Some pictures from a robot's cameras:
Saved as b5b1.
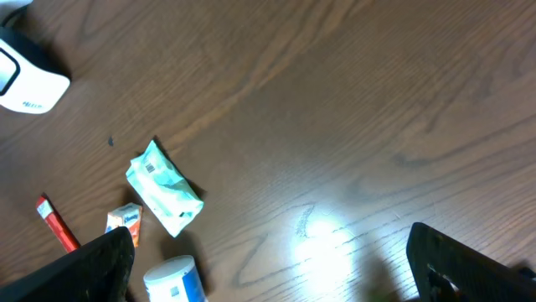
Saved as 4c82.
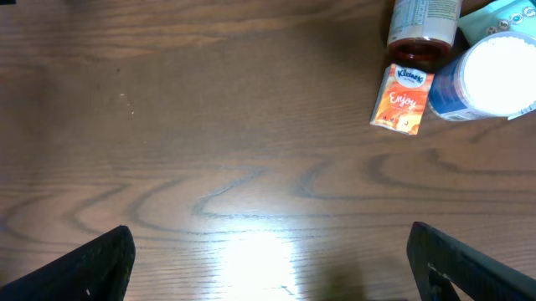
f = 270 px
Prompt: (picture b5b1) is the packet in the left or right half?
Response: left

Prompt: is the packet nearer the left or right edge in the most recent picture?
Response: right

